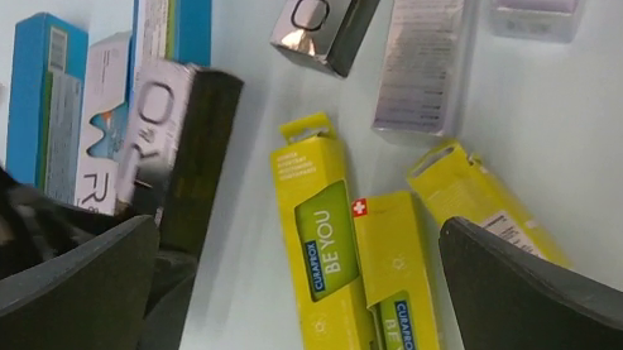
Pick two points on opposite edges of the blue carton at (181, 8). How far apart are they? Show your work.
True size ≈ 6.0 cm
Edge pixels: (134, 7), (210, 9)
Apparent size = sqrt((210 - 134)^2 + (9 - 7)^2) = 76 px
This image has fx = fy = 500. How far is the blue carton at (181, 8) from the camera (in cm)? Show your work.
Depth = focal length * true size / apparent size = 500 * 6.0 / 76 = 39.5 cm
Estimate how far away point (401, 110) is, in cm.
28.8
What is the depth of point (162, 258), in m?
0.279
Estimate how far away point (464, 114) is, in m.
0.307
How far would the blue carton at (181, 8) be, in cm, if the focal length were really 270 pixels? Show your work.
Depth = focal length * true size / apparent size = 270 * 6.0 / 76 = 21.3 cm
